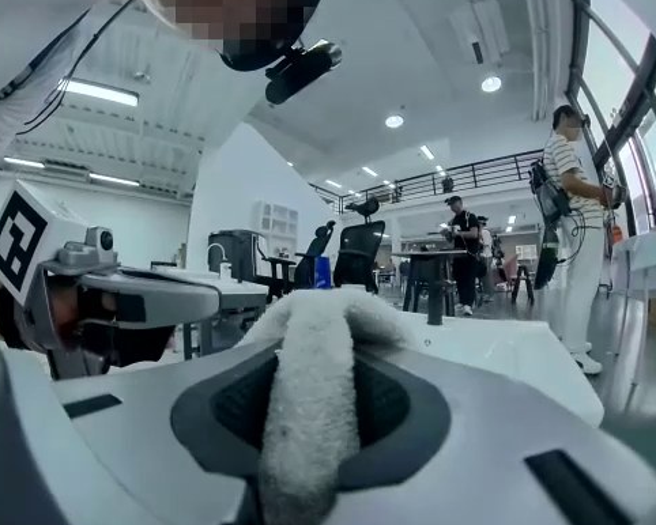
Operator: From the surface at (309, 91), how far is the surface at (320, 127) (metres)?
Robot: 1.714 metres
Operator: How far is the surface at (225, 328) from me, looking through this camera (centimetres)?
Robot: 146.2 centimetres
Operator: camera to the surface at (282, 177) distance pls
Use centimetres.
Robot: 448.7 centimetres
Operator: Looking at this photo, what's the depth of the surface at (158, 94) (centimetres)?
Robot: 160.6 centimetres
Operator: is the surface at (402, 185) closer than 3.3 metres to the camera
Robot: nope
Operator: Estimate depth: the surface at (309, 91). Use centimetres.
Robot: 460.3 centimetres
